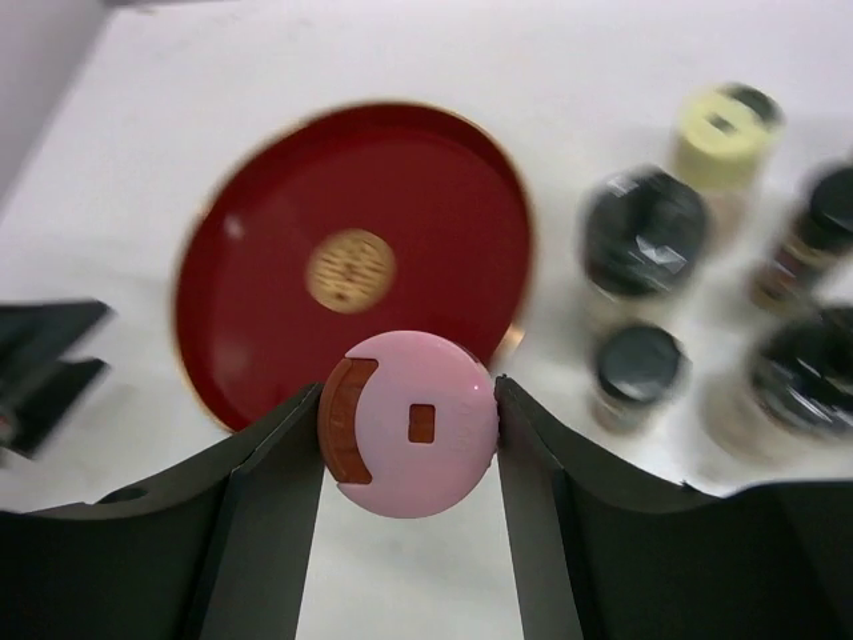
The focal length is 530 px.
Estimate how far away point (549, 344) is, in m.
0.357
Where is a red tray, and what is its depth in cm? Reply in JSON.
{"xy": [377, 220], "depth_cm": 42.4}
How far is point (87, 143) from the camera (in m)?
0.564
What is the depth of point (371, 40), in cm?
50.5
